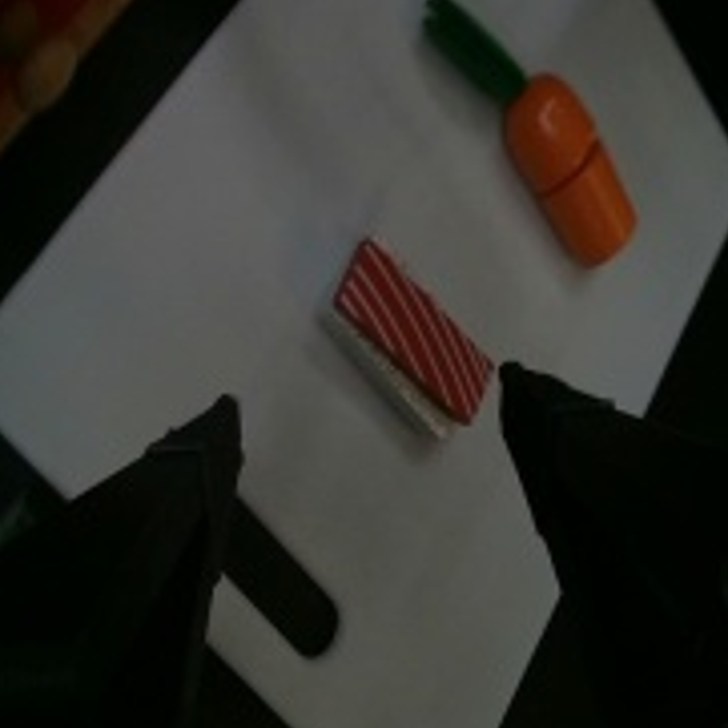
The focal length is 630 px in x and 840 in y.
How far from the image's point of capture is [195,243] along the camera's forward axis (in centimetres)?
28.6

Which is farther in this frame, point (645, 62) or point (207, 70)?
point (645, 62)

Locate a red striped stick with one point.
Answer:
[416, 339]

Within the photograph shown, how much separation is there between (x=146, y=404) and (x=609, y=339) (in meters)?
0.273

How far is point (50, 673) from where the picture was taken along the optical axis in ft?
0.232

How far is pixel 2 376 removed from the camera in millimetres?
245

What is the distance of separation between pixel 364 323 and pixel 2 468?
0.494ft

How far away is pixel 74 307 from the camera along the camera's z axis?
0.260 metres

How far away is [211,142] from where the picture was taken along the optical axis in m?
0.294

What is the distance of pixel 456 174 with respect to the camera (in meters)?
0.354

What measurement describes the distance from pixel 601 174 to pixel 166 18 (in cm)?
24.3

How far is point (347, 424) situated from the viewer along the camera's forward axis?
30.6cm

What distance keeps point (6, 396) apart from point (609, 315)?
1.079ft

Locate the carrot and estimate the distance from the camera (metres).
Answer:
(573, 162), 0.355 metres

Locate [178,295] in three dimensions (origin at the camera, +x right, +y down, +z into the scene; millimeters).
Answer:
(-82, -23, 279)

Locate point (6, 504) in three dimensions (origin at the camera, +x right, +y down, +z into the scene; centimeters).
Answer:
(-13.7, 4.0, 24.2)

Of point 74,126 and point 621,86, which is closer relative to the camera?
point 74,126

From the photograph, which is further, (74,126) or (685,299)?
(685,299)

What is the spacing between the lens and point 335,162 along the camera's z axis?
32.2 cm
